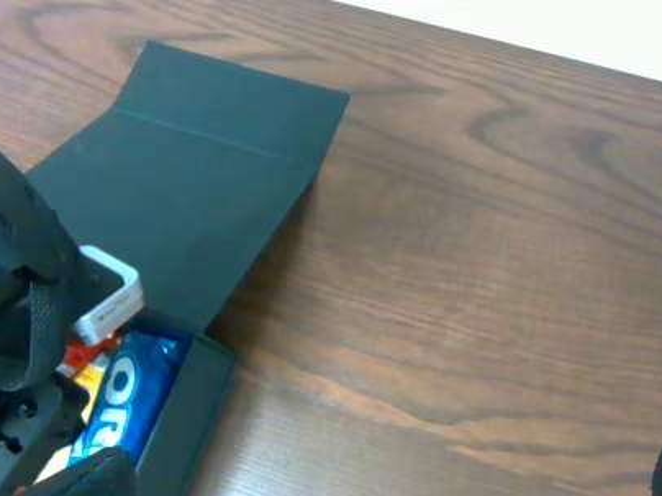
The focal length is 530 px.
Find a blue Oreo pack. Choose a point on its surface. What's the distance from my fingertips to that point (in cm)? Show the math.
Where the fingertips would meet: pixel (385, 486), depth ≈ 9.5 cm
Blue Oreo pack: pixel (149, 357), depth ≈ 33.3 cm
Forward = object depth - fingertip depth = 33.3 - 9.5 = 23.8 cm
Right of the fingertips ≈ -14.9 cm
Down from the fingertips ≈ 0.7 cm
Total distance = √(forward² + right² + down²) = √(23.8² + (-14.9)² + 0.7²) = 28.1 cm
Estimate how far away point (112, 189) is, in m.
0.41
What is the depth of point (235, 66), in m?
0.48
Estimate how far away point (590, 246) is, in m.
0.42
